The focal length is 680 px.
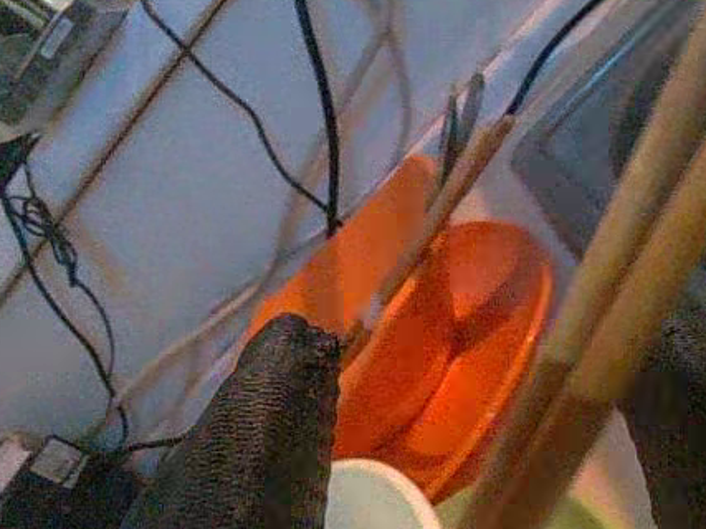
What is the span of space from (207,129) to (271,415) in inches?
16.64

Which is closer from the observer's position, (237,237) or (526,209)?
(526,209)

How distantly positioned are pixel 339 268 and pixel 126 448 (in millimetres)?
289

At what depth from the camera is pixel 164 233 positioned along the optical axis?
512mm

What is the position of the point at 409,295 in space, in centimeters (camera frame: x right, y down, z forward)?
(2.2, 1.2, 25.3)

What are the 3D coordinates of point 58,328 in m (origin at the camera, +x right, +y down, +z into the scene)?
(-0.232, 0.052, 0.554)

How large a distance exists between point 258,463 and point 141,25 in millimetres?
426

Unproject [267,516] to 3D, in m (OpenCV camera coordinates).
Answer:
(-0.009, 0.026, 0.068)

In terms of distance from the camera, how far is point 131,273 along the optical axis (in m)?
0.529

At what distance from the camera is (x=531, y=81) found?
0.457 metres

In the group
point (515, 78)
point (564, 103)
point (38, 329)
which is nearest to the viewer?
point (564, 103)

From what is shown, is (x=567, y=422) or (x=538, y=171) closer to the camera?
(x=567, y=422)

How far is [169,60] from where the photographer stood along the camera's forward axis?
1.473 feet

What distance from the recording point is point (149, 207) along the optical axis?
0.503m

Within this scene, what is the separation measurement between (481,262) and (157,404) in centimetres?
35.0

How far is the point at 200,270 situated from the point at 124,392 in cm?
13.7

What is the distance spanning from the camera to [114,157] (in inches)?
19.24

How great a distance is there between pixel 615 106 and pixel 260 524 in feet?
1.144

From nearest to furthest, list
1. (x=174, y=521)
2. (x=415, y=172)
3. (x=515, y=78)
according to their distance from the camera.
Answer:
(x=174, y=521)
(x=415, y=172)
(x=515, y=78)

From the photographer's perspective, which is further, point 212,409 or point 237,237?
point 237,237

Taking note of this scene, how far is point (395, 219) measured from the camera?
37.4 centimetres

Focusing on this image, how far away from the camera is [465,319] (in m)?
0.329

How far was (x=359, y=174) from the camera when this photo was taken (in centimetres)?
49.1
